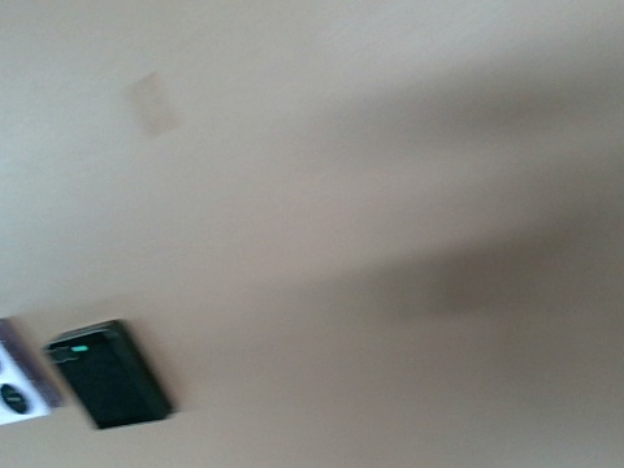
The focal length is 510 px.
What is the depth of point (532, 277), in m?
0.274
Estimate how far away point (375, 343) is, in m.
0.318
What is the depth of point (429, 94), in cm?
24.3
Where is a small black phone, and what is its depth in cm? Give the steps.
Location: (108, 373)
Edges: (80, 329), (134, 422)
Span in pixels = √((134 - 80)² + (422 - 329)²) = 108 px
True span ≈ 8.4 cm
Distance = focal length × true span / span in pixels = 510 × 8.4 / 108 = 39.7 cm
